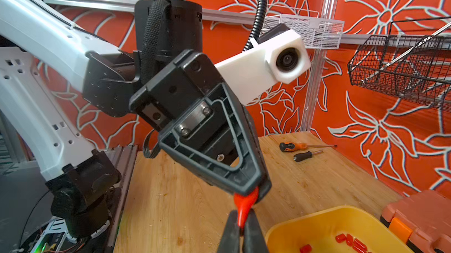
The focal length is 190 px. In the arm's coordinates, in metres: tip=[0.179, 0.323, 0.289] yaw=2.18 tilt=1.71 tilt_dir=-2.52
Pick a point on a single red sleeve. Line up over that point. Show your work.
Single red sleeve: at (243, 208)
Going straight down, the gripper lands at: (243, 219)
Gap right in the picture ≈ -0.001 m
Gap up in the picture ≈ -0.001 m
Picture right, in the arm's axes = (cos(yaw), sin(yaw)) = (cos(2.18), sin(2.18)) = (-0.572, 0.820)
Picture up, in the arm's axes = (-sin(yaw), cos(yaw)) = (-0.820, -0.572)
Move = gap right × picture right + gap up × picture up = -0.001 × (-0.572, 0.820) + (-0.001) × (-0.820, -0.572) = (0.001, 0.000) m
Goal = tip + move = (0.179, 0.323) + (0.001, 0.000) = (0.180, 0.323) m
Length of the move = √(0.001² + 0.000²) = 0.001 m
Lined up already (within 0.02 m)? 0.001 < 0.02, so yes
